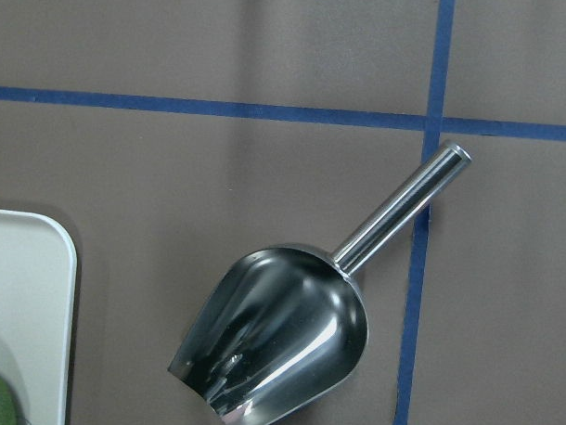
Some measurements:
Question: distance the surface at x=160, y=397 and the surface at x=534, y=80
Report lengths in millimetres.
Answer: 340 millimetres.

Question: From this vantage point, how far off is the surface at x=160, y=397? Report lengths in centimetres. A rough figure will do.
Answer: 32 centimetres.

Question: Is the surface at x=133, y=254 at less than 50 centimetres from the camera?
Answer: Yes.

